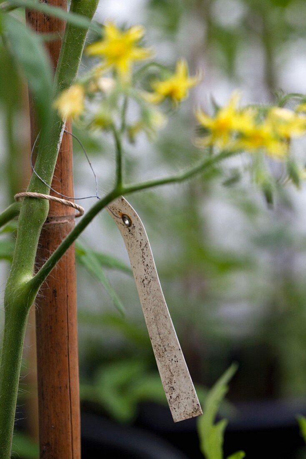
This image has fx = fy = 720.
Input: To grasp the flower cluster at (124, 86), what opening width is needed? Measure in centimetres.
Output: Roughly 5.9 centimeters
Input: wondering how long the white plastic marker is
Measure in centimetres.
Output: Roughly 11.2 centimeters
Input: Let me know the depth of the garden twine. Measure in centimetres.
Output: Roughly 33.6 centimeters
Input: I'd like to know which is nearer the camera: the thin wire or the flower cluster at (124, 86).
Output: The flower cluster
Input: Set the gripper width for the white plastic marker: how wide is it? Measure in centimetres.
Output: Roughly 1.1 centimeters
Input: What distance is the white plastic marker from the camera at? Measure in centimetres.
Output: Roughly 35.4 centimeters
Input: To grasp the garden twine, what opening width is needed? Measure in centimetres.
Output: Roughly 0.2 centimeters
